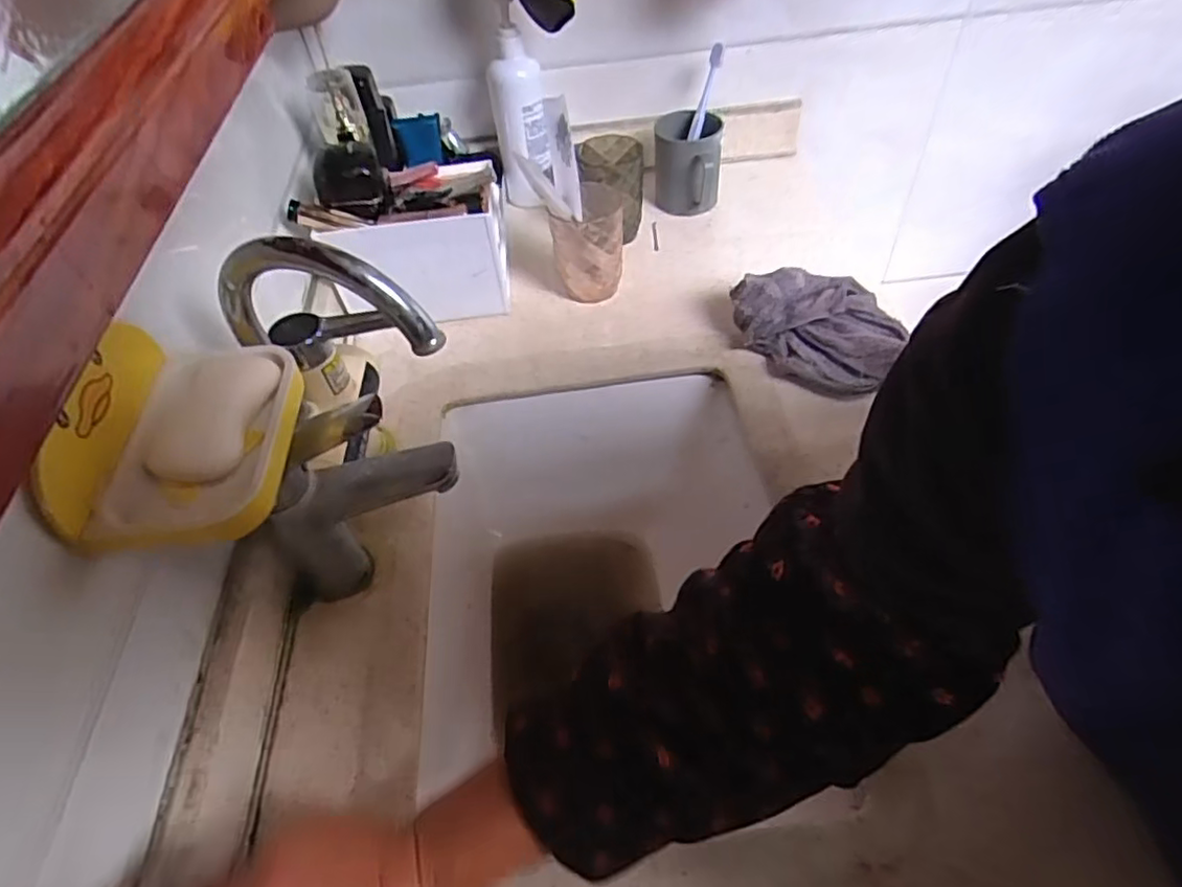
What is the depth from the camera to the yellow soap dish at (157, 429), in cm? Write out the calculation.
Edge pixels: (36, 455), (289, 453)
Real size across the line of sight ≈ 14.1 cm
Size in the image = √((289 − 36)² + (455 − 453)²) = 253 px
Focal length ≈ 660 px
Depth = focal length × real size / size in the image = 660 × 14.1 / 253 = 36.8 cm
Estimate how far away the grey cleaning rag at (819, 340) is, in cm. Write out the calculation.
Edge pixels: (730, 291), (895, 360)
Real size across the line of sight ≈ 17.0 cm
Size in the image = √((895 − 730)² + (360 − 291)²) = 179 px
Depth = focal length × real size / size in the image = 660 × 17.0 / 179 = 62.7 cm
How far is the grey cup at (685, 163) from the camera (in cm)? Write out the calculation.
Edge pixels: (690, 110), (681, 216)
Real size across the line of sight ≈ 13.2 cm
Size in the image = √((690 − 681)² + (216 − 110)²) = 106 px
Depth = focal length × real size / size in the image = 660 × 13.2 / 106 = 82.2 cm
